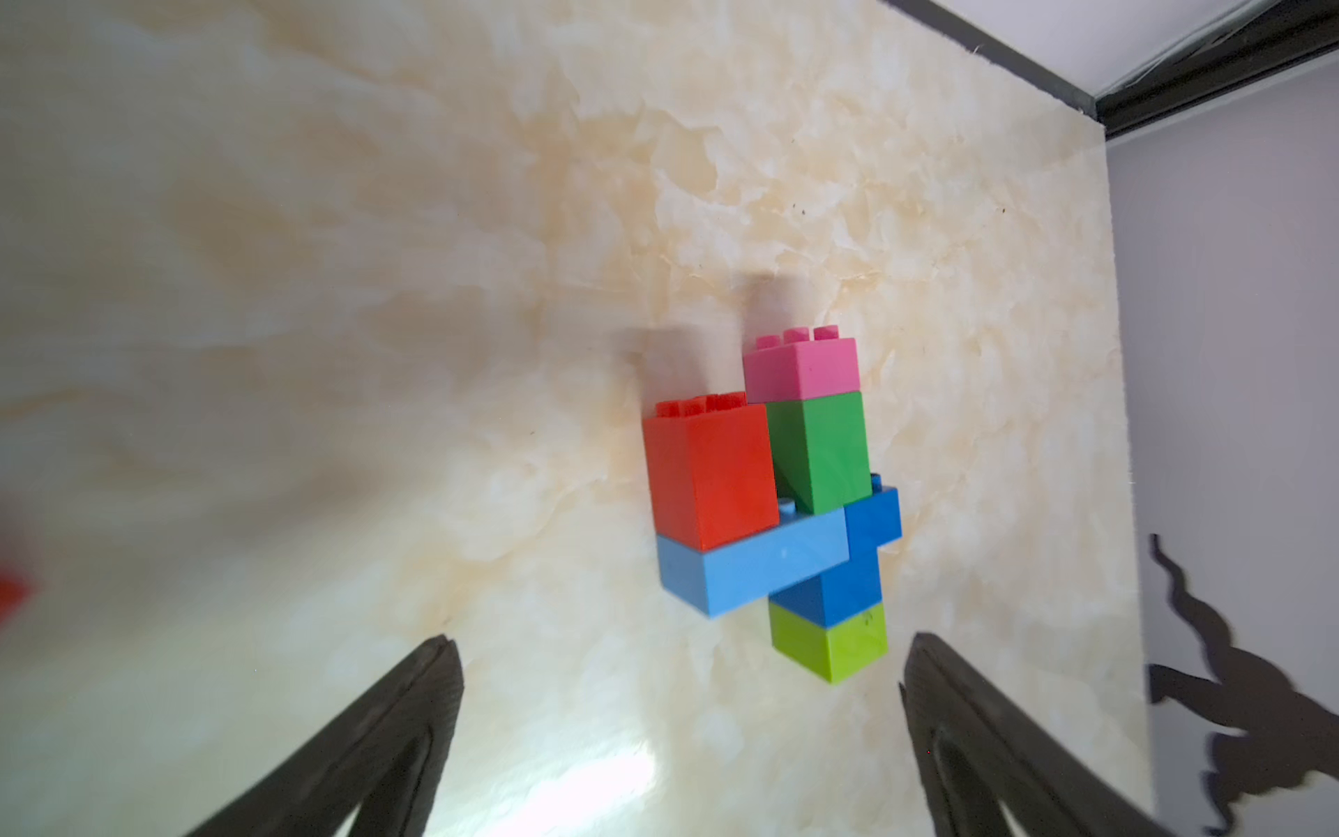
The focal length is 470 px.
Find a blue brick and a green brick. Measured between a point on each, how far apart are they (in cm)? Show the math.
Blue brick: at (718, 579), depth: about 15.1 cm
Green brick: at (820, 448), depth: about 17.7 cm
Offset in the image plane: about 5.5 cm
Depth offset = 17.7 - 15.1 = 2.6 cm
Total distance = sqrt(offset in the image plane^2 + depth offset^2) = sqrt(5.5^2 + 2.6^2) = 6.1 cm
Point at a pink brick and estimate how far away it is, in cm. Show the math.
Pixel: (797, 367)
Edge pixels: (744, 368), (856, 359)
Size in pixels = sqrt((856 - 744)^2 + (368 - 359)^2) = 112 px
True size: about 4.4 cm
Depth = focal length * true size / size in pixels = 470 * 4.4 / 112 = 18.5 cm
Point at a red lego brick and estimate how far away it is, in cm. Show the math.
Pixel: (708, 446)
Edge pixels: (701, 397), (720, 545)
Size in pixels = sqrt((720 - 701)^2 + (545 - 397)^2) = 149 px
True size: about 4.9 cm
Depth = focal length * true size / size in pixels = 470 * 4.9 / 149 = 15.5 cm
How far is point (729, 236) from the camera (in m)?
0.19
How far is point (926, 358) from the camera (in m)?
0.26
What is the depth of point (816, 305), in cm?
21.7
